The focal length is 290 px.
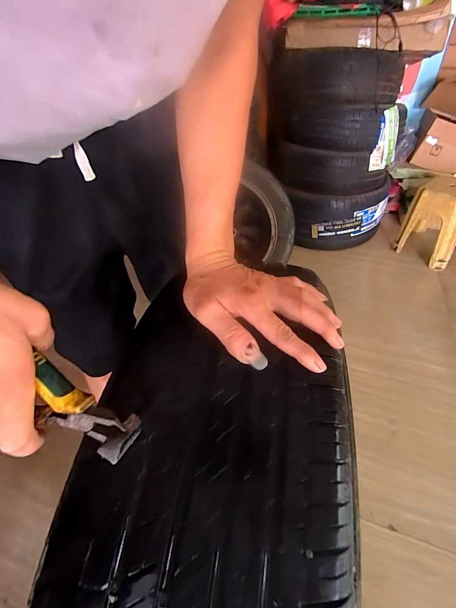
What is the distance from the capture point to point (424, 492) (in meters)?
0.740

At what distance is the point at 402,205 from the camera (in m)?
1.580

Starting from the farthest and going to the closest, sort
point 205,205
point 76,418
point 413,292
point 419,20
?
point 413,292, point 419,20, point 205,205, point 76,418

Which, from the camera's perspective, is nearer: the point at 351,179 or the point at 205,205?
the point at 205,205

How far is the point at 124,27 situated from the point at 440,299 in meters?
1.433

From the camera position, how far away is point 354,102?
3.289ft

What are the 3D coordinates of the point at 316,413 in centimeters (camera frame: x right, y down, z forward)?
(7.5, 8.6, 24.5)

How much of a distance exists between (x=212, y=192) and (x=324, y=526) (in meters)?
0.290

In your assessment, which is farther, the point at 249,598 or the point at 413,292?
the point at 413,292

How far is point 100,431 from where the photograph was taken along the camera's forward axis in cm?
24.6

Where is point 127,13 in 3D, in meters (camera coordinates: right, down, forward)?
(-0.054, -0.160, 0.147)

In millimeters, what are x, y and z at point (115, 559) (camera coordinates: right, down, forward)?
(-68, 159, 221)

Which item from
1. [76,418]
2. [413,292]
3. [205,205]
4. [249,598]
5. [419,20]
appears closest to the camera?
[249,598]

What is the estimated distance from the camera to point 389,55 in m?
0.900

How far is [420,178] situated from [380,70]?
71.5 centimetres

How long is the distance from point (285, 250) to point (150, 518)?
3.214 ft

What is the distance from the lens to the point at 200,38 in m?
0.195

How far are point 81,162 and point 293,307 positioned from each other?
31.5 cm

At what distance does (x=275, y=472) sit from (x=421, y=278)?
56.52 inches

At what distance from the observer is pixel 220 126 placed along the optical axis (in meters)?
0.273

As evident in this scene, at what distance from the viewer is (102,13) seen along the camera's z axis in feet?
0.470

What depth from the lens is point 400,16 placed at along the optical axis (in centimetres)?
83.2
